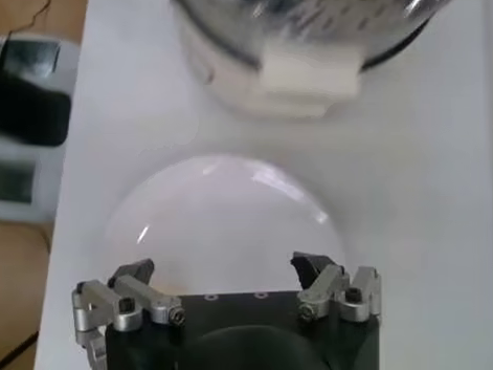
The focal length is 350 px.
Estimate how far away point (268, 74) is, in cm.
28.8
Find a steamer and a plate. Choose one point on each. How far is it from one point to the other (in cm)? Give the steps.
Steamer: at (308, 27), depth ≈ 26.9 cm
Plate: at (224, 220), depth ≈ 45.2 cm
Gap in the image plane ≈ 17.9 cm
Depth gap = 45.2 − 26.9 = 18.3 cm
Total distance = √(gap in the image plane² + depth gap²) = √(17.9² + 18.3²) = 25.6 cm
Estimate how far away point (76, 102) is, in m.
0.479
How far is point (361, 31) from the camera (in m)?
0.269
